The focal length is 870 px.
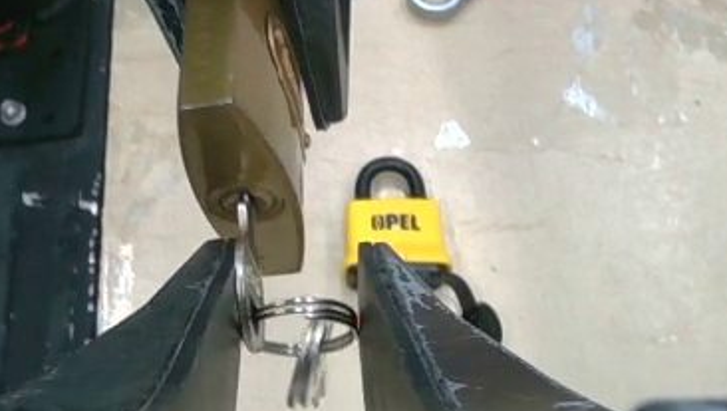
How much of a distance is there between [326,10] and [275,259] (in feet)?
0.153

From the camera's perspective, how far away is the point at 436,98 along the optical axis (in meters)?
0.451

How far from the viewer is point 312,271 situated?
16.41 inches

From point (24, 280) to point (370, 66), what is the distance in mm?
206

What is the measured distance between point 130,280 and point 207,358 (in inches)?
13.46

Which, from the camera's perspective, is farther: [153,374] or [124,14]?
[124,14]

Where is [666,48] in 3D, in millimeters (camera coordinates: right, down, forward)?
(159, -83, 457)

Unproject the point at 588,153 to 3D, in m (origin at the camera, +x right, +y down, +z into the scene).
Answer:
(0.111, -0.026, 0.436)

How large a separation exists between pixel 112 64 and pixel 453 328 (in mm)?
402

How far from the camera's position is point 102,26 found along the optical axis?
1.541ft

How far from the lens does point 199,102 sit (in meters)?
0.124

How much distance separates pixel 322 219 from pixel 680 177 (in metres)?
0.175

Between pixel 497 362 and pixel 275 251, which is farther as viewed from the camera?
pixel 275 251

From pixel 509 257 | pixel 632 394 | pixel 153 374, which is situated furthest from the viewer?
pixel 509 257

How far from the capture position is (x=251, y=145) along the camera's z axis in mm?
133

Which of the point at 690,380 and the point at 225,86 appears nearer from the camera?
the point at 225,86

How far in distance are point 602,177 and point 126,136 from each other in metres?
0.244

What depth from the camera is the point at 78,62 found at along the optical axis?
45.5 centimetres

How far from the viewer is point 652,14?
1.527 feet

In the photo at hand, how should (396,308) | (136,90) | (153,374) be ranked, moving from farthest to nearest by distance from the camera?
1. (136,90)
2. (396,308)
3. (153,374)

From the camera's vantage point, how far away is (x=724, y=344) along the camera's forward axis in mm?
399

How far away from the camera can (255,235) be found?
148 millimetres

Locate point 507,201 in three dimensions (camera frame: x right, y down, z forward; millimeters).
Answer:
(69, -3, 428)
